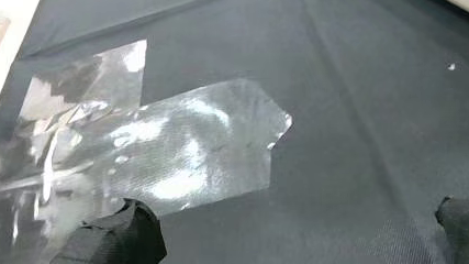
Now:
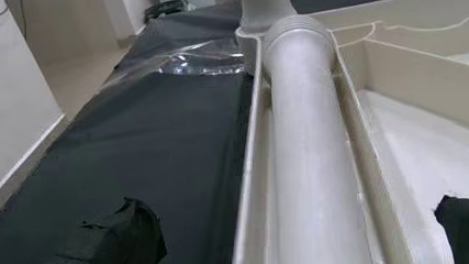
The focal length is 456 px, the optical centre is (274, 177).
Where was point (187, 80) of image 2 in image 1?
out of view
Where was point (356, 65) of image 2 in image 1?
out of view
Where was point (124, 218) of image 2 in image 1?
on the gripper
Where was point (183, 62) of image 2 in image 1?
out of view
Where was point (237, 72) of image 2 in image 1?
out of view
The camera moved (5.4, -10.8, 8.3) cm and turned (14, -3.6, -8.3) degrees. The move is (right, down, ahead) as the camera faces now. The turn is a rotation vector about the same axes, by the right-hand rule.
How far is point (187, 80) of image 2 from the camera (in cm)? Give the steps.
Match in image 1: out of view, so can't triangulate
Depth by eye: about 39.8 cm
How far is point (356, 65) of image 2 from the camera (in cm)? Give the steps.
Match in image 1: out of view, so can't triangulate
Depth by eye: about 30.4 cm
